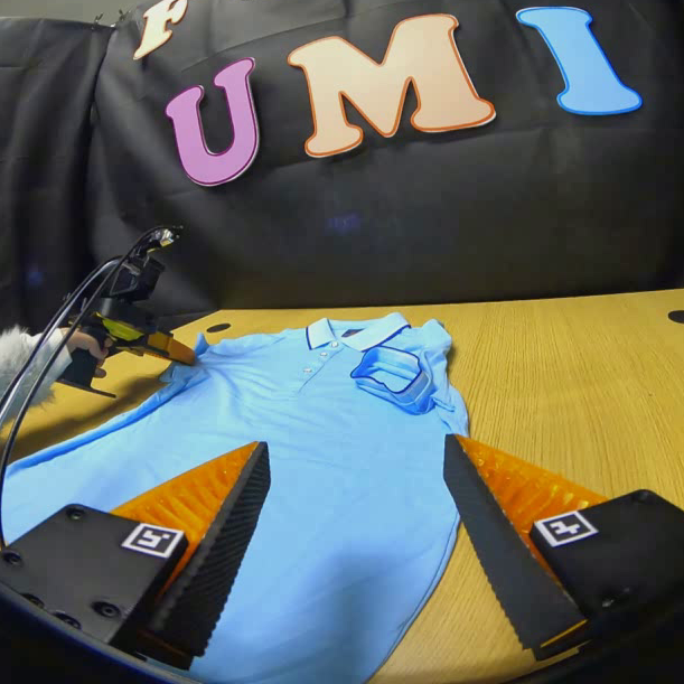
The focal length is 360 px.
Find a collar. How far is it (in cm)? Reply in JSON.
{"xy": [324, 329], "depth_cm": 58.1}
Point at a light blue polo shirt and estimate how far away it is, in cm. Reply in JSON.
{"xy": [334, 389], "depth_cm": 39.6}
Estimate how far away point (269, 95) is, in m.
0.647
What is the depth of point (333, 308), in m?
0.785
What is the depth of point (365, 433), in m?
0.303
